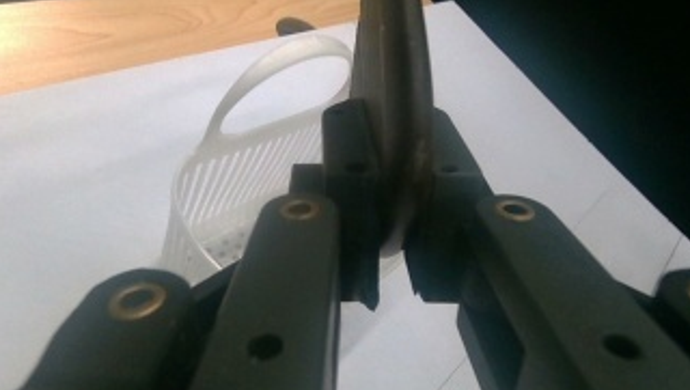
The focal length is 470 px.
Question: How far from the camera would you say the spot at pixel x=391, y=199 is?
Answer: 8.7 centimetres

Question: How far from the camera would you say the spot at pixel x=199, y=95 is?
Answer: 34.4 centimetres

Question: How far from the camera would you say the spot at pixel x=449, y=369 is?
Answer: 30.9 centimetres

Question: How far from the camera would you say the spot at pixel x=160, y=203 is?
Answer: 28.7 centimetres

Question: How far from the camera would you say the spot at pixel x=46, y=143 is?
Answer: 27.6 centimetres

Question: How far from the camera would you say the spot at pixel x=177, y=44 is?
Answer: 38.8 centimetres

